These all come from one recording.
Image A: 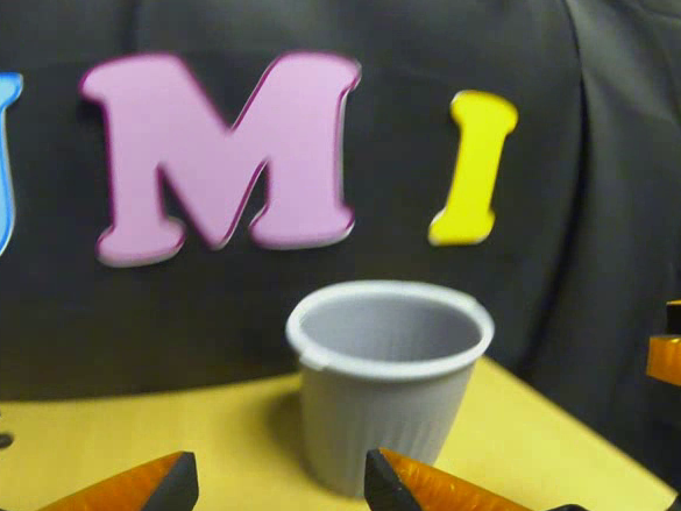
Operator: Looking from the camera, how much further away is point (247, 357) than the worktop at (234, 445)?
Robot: About 10.0 cm.
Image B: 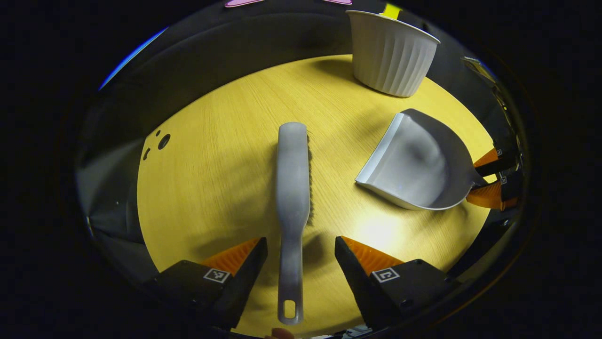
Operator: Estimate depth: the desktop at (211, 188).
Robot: About 22.2 cm.
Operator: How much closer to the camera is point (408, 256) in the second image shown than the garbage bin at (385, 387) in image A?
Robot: 17.0 cm.
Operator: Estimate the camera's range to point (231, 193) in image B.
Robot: About 21.7 cm.
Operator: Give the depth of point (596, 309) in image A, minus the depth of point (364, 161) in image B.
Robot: 54.4 cm.
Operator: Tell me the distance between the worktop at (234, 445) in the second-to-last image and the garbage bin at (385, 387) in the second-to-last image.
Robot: About 31.6 cm.
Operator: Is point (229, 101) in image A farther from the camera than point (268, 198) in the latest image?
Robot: Yes.
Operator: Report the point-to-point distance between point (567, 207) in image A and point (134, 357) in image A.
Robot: About 95.4 cm.
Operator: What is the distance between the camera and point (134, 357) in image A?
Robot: About 49.8 cm.
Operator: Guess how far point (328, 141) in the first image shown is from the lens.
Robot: About 48.4 cm.
